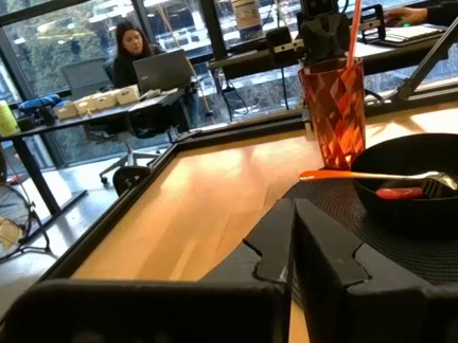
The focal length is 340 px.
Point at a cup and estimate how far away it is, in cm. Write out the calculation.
Position in the image: (334, 94)
Endpoints: (309, 115), (363, 113)
Apparent size = √((363 - 309)² + (115 - 113)²) = 54 px
Actual size ≈ 7.7 cm
Depth = focal length × actual size / apparent size = 340 × 7.7 / 54 = 48.5 cm
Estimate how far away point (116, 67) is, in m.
2.528
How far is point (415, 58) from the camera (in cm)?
98.1
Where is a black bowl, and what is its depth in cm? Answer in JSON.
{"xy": [444, 217], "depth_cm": 32.0}
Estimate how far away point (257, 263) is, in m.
0.065
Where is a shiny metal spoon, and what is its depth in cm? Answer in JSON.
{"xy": [419, 177], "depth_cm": 37.6}
